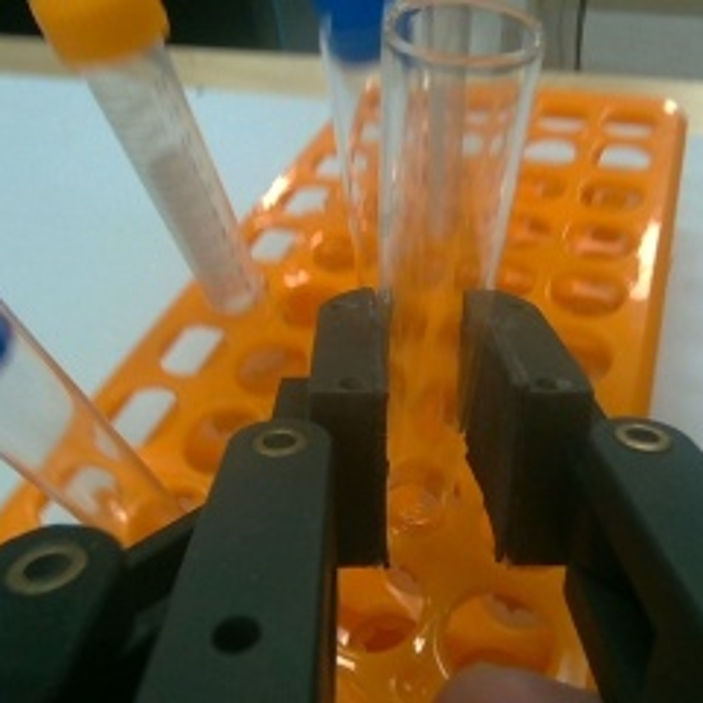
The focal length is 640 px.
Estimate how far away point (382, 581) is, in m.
0.111
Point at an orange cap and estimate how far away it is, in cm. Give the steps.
Position in the image: (95, 30)
Edges: (45, 33), (165, 33)
Size in the image = 165 - 45 = 120 px
True size: about 2.0 cm
Depth = focal length * true size / size in the image = 640 * 2.0 / 120 = 10.7 cm
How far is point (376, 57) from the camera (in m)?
0.119
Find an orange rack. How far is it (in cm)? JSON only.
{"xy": [443, 610], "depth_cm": 11.1}
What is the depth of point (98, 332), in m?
0.244
